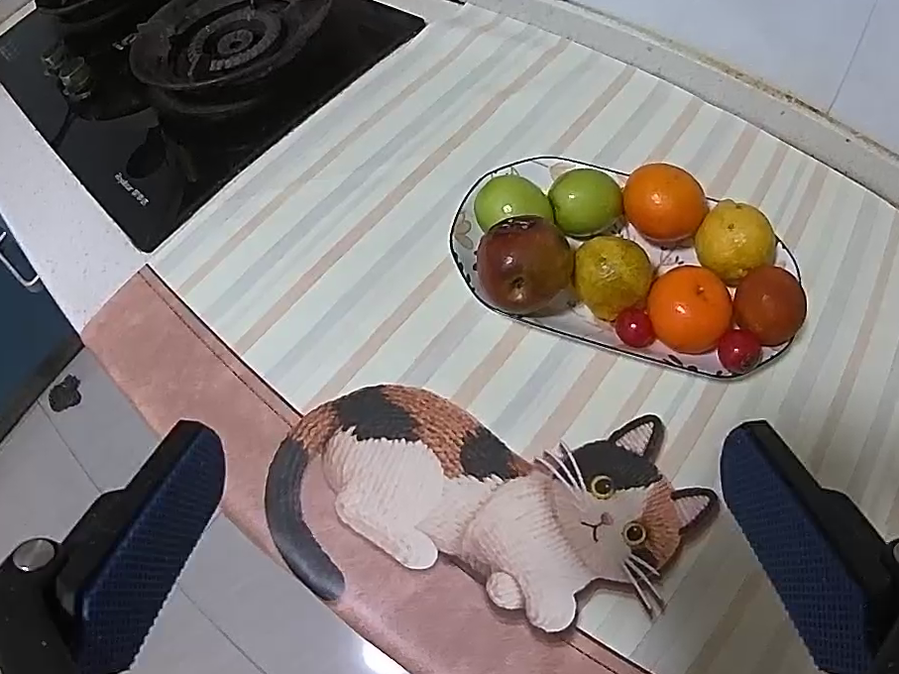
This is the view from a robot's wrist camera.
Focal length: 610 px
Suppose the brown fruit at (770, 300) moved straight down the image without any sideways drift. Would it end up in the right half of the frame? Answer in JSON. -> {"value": "yes"}
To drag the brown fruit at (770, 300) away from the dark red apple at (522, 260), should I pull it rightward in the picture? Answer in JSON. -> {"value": "yes"}
